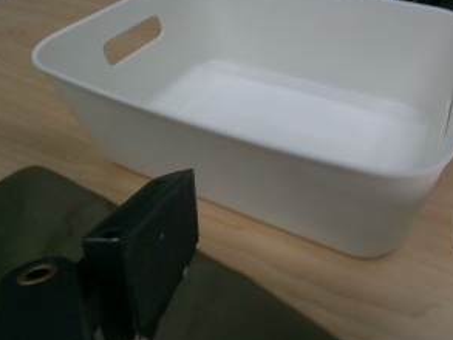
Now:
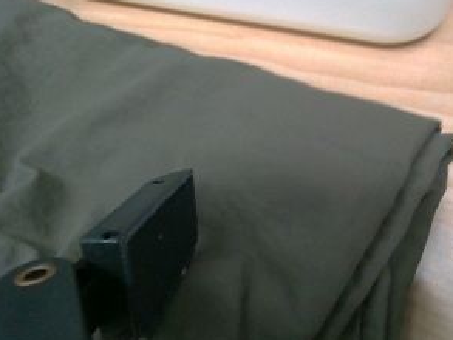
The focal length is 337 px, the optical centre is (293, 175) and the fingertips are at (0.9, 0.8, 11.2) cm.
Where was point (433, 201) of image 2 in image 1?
out of view
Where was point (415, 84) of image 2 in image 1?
[374, 300]
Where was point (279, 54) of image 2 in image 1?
[267, 253]
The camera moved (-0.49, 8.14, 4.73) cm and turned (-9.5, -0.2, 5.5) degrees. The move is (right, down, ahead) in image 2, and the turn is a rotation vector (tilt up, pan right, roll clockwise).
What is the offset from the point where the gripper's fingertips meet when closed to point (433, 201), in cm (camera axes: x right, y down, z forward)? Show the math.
In image 1: out of view, so can't triangulate
Depth ≈ 11.4 cm
Right of the camera = (x - centre x) * depth / focal length = (433 - 293) * 11.4 / 337 = 4.7 cm
Down from the camera = (y - centre y) * depth / focal length = (201 - 175) * 11.4 / 337 = 0.9 cm
From the fingertips = (right, down, depth) - fingertips = (4.7, 0.9, 11.4) - (0.9, 0.8, 11.2) = (3.8, 0.1, 0.2) cm
Is that point where the fingertips would close? maybe
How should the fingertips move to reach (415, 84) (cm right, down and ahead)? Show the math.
In image 1: (374, 300)
Lens distortion: small
Without the rotation = (374, 300) rotated by (9.5, 0.2, -5.5) degrees = (380, 232)
Parallax in y = 232 - 84 = 148 px
Pixels from centre = 232 - 175 = 57 px
Depth = (focal length * move down - pixels from centre * move ahead) / parallax = (337 * 8.14 - 57 * 4.73) / 148 = (2743.18 - 269.61) / 148 = 2473.57 / 148 = 16.7 cm
Right of the camera = (x - centre x) * depth / focal length = (415 - 293) * 16.7 / 337 = 6.0 cm
Down from the camera = (y - centre y) * depth / focal length = (84 - 175) * 16.7 / 337 = -4.5 cm
From the fingertips = (right, down, depth) - fingertips = (6.0, -4.5, 16.7) - (0.9, 0.8, 11.2) = (5.1, -5.3, 5.5) cm
Is that point where the fingertips would close? no
